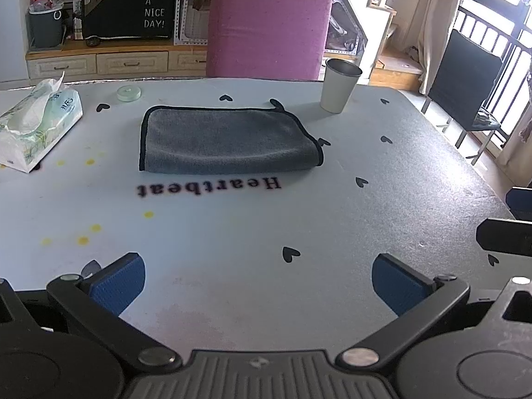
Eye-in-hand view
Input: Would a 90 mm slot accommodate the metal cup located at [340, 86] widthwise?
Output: Yes.
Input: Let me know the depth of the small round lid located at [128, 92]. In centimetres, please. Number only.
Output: 66.0
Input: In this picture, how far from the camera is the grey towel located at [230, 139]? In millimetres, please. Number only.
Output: 598
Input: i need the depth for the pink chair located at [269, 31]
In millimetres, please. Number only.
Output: 1968
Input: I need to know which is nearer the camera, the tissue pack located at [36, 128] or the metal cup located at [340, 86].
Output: tissue pack
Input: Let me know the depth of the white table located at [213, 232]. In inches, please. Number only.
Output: 18.0
